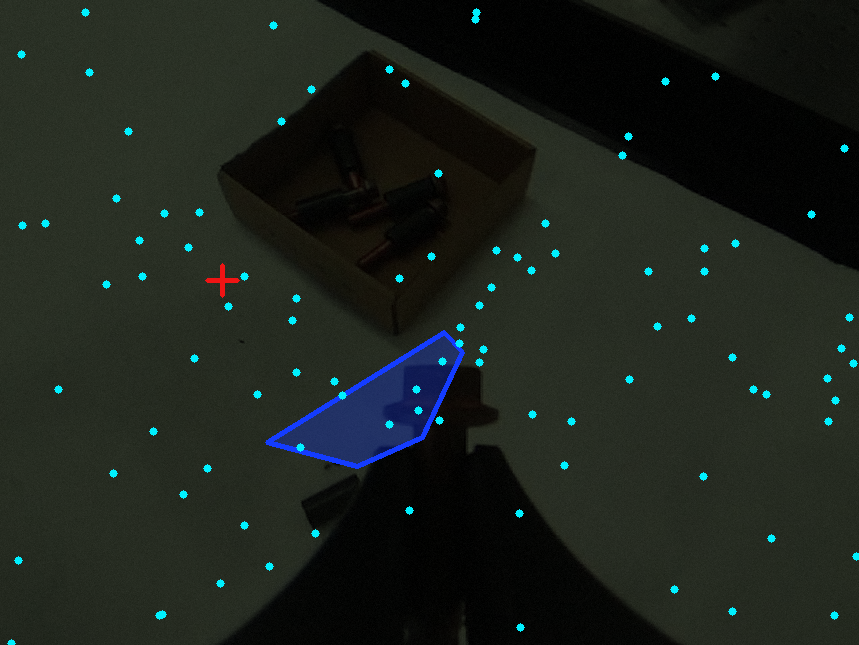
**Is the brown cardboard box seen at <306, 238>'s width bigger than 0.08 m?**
Yes.

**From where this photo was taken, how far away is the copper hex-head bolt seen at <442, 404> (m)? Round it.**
0.11 m.

